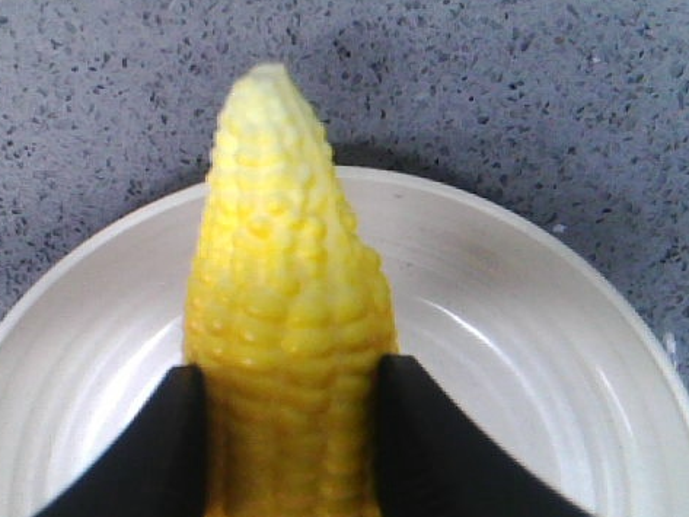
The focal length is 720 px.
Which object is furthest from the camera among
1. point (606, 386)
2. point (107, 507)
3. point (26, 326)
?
point (606, 386)

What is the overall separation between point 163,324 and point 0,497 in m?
0.062

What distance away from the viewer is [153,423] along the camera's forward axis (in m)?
0.094

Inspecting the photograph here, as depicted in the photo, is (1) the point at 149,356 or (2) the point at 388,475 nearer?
(2) the point at 388,475

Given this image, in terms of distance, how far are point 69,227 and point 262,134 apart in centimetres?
10.7

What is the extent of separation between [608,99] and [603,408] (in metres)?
0.084

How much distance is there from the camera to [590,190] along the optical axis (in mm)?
209

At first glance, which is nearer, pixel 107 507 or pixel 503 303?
pixel 107 507

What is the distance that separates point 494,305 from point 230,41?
10.1 centimetres

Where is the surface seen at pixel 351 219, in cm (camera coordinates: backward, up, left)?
(-11.6, 0.6, -0.1)

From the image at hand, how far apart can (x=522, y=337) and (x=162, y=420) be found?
0.125 meters

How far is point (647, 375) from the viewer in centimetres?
18.8

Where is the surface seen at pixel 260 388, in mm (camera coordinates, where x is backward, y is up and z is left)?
(-107, -19, 13)

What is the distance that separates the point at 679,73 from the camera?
209mm

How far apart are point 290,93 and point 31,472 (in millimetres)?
137

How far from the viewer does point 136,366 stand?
0.635 feet

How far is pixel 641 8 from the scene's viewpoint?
0.679 ft

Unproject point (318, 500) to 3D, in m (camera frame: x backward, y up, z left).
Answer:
(-0.099, -0.033, 0.004)

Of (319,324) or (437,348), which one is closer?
(319,324)

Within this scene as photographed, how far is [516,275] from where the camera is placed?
0.614 feet

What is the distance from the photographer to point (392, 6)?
201 mm

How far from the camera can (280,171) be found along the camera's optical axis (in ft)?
0.358

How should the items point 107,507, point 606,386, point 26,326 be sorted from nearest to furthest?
1. point 107,507
2. point 26,326
3. point 606,386
